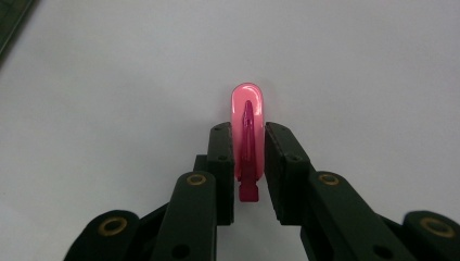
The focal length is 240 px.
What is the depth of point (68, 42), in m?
0.12
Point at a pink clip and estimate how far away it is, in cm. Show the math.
Pixel: (246, 95)
Opposite edges: (247, 83), (247, 201)
Apparent size = 201 − 83 = 118 px
True size ≈ 4.7 cm
Distance = focal length × true size ÷ apparent size = 240 × 4.7 ÷ 118 = 9.6 cm
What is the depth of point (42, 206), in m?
0.12
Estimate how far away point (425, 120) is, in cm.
11.7
